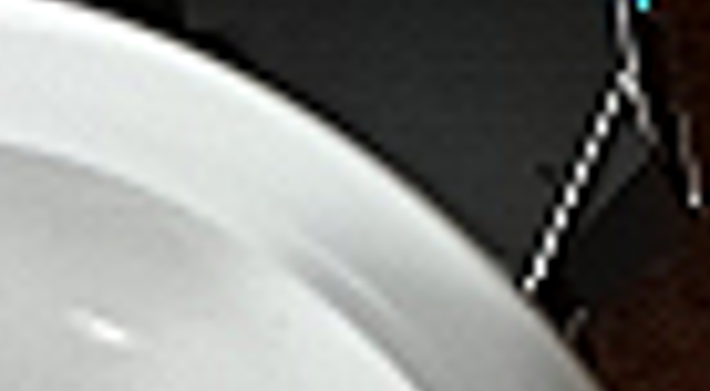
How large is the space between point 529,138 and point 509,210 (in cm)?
3.6

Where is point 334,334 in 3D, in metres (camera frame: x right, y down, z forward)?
(-0.003, 0.023, 0.156)

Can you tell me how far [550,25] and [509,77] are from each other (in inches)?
1.23

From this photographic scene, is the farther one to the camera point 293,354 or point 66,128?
point 293,354

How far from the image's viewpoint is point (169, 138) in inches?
5.04

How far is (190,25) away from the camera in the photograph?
1.607 feet

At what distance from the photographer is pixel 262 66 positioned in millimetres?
479

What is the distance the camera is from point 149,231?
0.527 ft

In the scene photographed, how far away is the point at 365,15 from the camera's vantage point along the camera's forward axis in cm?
46.9

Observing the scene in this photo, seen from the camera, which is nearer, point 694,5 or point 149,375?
point 149,375

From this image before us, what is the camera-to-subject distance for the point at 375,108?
466 millimetres

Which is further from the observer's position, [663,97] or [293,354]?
[663,97]

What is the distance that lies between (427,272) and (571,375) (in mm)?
22

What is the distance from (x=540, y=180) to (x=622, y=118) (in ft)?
0.163

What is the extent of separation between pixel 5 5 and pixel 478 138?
33.7cm

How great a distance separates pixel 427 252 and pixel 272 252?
0.022 metres

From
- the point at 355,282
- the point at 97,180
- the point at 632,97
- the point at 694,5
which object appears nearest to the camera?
the point at 355,282

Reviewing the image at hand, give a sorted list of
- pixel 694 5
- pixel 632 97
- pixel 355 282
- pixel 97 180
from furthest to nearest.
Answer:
pixel 694 5 → pixel 632 97 → pixel 97 180 → pixel 355 282

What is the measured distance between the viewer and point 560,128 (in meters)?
0.444

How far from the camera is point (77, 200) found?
6.23 inches

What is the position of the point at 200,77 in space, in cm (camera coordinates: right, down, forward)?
(-2.0, -1.6, 12.7)

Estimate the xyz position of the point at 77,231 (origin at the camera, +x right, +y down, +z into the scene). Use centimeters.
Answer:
(-4.7, 0.6, 16.3)

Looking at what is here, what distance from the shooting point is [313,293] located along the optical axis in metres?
0.132
